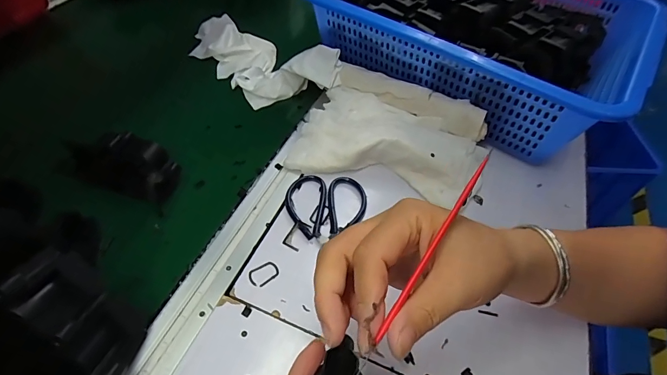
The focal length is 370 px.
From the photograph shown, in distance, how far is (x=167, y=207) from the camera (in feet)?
1.258

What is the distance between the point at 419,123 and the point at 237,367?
0.310 metres

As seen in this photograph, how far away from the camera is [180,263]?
0.346m

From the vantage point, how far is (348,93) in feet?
1.521

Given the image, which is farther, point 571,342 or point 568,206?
point 568,206

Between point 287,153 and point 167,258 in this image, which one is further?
point 287,153

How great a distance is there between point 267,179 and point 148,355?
7.79 inches

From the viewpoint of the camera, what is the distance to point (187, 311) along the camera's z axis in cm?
31.4

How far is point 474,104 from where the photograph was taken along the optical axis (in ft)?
1.367

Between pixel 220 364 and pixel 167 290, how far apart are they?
86 mm

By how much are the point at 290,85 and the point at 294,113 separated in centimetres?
4.1

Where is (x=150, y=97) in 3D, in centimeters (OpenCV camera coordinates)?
(-29.6, -14.5, 60.1)

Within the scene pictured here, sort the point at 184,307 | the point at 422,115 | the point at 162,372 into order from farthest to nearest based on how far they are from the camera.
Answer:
1. the point at 422,115
2. the point at 184,307
3. the point at 162,372

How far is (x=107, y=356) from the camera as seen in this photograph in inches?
10.21

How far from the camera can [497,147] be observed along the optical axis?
446mm

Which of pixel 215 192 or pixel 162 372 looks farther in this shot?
pixel 215 192

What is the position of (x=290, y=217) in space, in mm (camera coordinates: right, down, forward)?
(-43, 30, 373)

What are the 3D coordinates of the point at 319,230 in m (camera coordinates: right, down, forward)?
(-0.014, 0.042, 0.369)

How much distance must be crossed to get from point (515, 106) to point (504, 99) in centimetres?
1.2

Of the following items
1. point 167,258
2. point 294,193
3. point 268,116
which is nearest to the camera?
point 167,258

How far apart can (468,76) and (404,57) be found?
78 mm

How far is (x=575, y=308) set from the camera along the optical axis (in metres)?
0.299

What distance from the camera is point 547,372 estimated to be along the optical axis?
0.296 m
